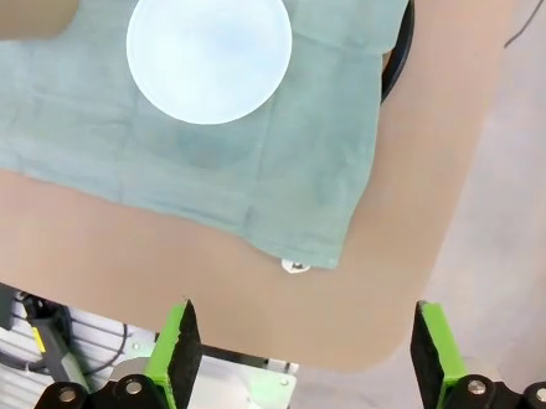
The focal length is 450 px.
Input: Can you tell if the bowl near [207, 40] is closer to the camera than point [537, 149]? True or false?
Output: true
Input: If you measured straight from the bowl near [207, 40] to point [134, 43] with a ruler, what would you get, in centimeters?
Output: Looks like 5.2 cm.
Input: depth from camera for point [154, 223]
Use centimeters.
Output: Roughly 39.2 cm.
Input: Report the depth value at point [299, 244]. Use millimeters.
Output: The camera is 381 mm from point [299, 244].
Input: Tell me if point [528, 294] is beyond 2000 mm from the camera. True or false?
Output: false
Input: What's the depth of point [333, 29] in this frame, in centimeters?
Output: It's 33.0 cm away.
